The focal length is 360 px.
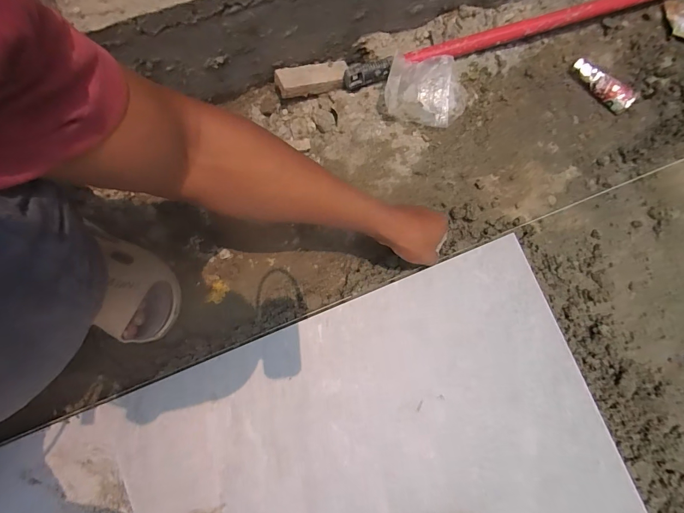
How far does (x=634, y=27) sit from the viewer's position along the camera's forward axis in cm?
62.0

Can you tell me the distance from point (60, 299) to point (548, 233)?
2.005 ft

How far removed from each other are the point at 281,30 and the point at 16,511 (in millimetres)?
689

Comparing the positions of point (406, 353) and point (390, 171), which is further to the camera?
point (390, 171)

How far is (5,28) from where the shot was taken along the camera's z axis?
0.130m

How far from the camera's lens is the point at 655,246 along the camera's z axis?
1.873 feet

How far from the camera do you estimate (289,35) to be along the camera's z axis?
1.596ft

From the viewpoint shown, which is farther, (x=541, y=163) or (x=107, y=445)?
(x=541, y=163)

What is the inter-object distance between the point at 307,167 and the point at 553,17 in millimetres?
524

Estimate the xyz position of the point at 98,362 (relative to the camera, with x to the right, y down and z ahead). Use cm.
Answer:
(-34.8, 15.1, 51.6)

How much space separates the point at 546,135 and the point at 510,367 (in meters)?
0.381

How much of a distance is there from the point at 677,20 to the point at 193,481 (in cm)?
103.8

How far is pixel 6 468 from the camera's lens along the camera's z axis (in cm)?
44.8

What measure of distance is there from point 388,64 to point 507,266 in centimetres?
34.4

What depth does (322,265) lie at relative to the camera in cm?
54.6

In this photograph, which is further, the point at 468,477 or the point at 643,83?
the point at 643,83

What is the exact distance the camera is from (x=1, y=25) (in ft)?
0.425

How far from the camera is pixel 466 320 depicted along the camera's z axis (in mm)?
493

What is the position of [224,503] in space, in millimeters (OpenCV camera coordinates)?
(-146, 308, 449)

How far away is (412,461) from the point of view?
46.4 cm

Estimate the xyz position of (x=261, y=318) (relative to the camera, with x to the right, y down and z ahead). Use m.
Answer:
(-0.113, 0.087, 0.508)
